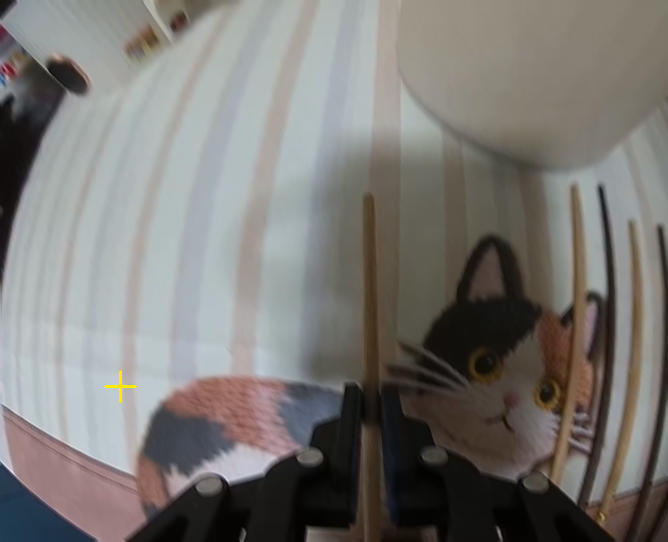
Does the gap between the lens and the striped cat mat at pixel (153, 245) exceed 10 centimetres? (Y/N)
Y

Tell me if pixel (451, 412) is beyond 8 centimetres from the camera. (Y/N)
Y

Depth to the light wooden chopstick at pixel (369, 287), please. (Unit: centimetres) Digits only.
14.4

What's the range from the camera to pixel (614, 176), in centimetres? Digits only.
14.5

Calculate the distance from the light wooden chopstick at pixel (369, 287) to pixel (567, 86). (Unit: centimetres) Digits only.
12.5

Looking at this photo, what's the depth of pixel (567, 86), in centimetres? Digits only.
8.9

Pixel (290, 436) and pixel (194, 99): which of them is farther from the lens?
pixel (194, 99)

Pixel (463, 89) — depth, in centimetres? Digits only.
12.7

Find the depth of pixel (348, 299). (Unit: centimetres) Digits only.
15.0

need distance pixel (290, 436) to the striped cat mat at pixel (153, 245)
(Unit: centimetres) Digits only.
13.2

